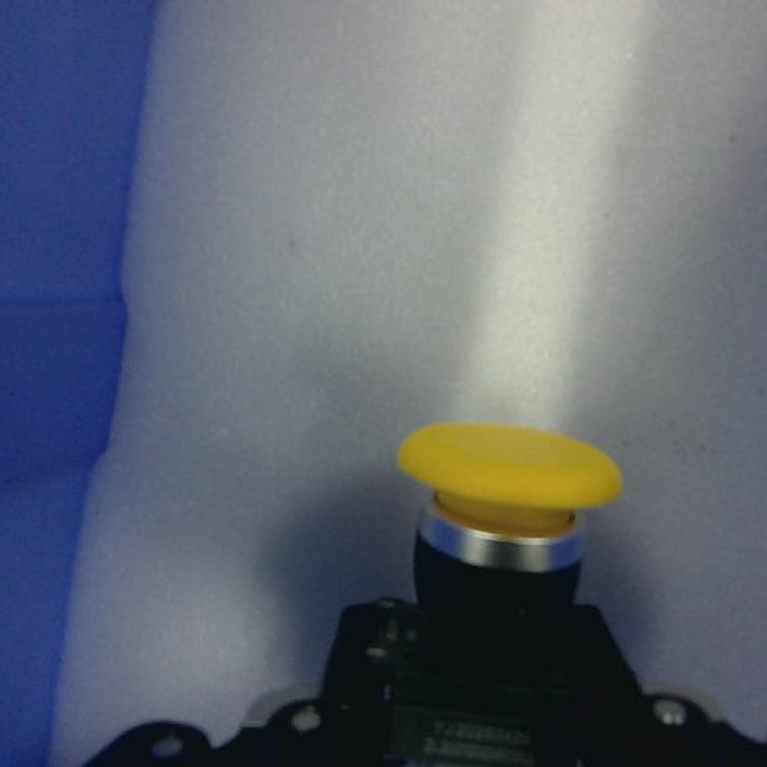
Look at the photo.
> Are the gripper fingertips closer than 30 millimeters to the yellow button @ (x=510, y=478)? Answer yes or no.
no
